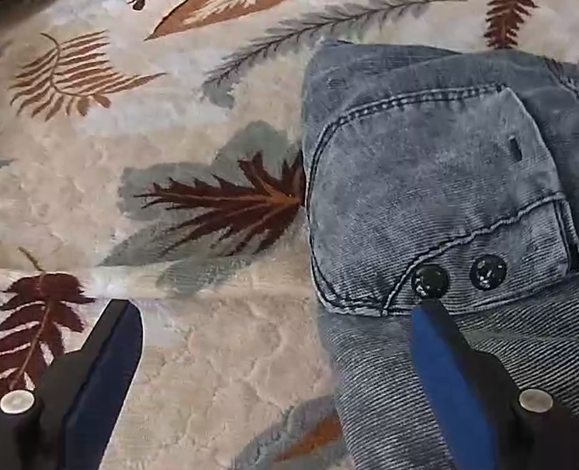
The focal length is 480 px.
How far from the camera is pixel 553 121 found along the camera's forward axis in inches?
7.27

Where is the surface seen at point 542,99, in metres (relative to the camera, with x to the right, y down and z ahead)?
(0.121, -0.061, 0.198)

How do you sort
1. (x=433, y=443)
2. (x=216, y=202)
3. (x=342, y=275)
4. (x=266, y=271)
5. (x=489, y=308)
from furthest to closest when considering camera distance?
(x=216, y=202), (x=266, y=271), (x=342, y=275), (x=489, y=308), (x=433, y=443)

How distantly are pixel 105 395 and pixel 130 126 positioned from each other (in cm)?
28.1

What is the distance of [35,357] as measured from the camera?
21.9 cm

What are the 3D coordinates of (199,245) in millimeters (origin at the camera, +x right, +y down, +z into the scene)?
(-49, 6, 257)

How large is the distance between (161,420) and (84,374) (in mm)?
127

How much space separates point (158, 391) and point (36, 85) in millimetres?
329

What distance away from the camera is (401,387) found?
152 millimetres

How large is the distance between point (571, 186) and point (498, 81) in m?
0.081

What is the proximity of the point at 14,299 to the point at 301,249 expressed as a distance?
16.6cm

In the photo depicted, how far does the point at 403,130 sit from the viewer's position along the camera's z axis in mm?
210

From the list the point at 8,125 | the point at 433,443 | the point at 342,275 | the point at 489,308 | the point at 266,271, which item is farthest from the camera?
the point at 8,125

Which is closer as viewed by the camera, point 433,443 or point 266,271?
point 433,443

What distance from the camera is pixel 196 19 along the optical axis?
1.378 ft

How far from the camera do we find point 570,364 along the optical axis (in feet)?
0.397

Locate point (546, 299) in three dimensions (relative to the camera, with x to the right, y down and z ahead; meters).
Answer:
(0.088, 0.024, 0.147)

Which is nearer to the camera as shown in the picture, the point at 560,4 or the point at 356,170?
the point at 356,170

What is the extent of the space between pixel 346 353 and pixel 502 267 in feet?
0.216

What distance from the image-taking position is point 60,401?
0.076 meters

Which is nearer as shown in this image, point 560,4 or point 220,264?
point 220,264

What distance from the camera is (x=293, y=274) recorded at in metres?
0.229

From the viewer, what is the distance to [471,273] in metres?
0.170
